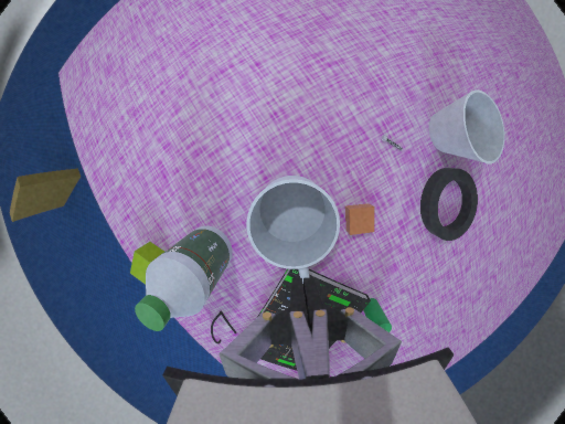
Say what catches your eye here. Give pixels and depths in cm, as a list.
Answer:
- bolt (392, 142): 24.5 cm
- mug (292, 223): 27.5 cm
- bottle (183, 277): 17.2 cm
- cylinder (377, 315): 26.0 cm
- block (360, 219): 25.3 cm

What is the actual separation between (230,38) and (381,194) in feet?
1.003

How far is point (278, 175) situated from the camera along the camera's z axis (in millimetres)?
267

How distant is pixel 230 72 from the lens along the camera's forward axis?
0.780ft

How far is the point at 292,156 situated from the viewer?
0.261 m

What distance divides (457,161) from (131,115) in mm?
513

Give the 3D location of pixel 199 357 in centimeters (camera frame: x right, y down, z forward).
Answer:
(-73.3, 127.7, 148.3)

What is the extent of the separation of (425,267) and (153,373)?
2.794 metres

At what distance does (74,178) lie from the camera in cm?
109.9

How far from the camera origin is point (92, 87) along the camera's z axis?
0.238 meters

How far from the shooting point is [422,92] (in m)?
0.231

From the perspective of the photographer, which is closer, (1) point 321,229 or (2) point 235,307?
(1) point 321,229

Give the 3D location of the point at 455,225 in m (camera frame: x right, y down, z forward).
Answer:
(0.271, 0.022, 0.259)

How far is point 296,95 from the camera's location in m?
0.243

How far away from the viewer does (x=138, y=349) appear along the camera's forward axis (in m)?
1.543

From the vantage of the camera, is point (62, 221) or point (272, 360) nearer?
point (272, 360)

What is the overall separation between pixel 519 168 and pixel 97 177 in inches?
32.22

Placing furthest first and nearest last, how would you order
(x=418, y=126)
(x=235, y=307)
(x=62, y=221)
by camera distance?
(x=62, y=221) → (x=235, y=307) → (x=418, y=126)
